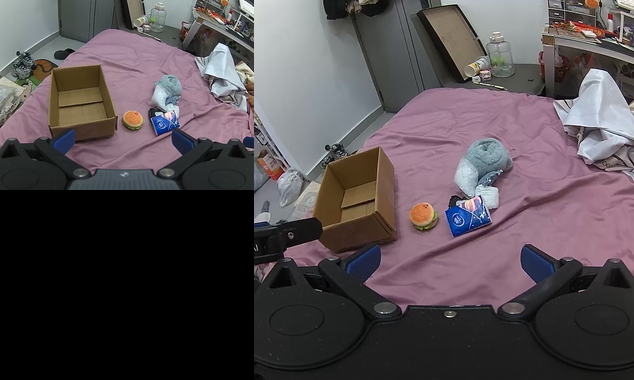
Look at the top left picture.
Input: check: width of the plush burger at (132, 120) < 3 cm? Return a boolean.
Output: false
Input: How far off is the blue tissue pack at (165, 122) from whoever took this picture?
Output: approx. 39.0 cm
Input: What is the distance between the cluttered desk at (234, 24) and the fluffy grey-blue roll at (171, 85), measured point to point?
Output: approx. 82.9 cm
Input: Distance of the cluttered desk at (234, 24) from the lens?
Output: approx. 72.5 cm
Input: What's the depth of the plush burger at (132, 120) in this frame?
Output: approx. 39.7 cm
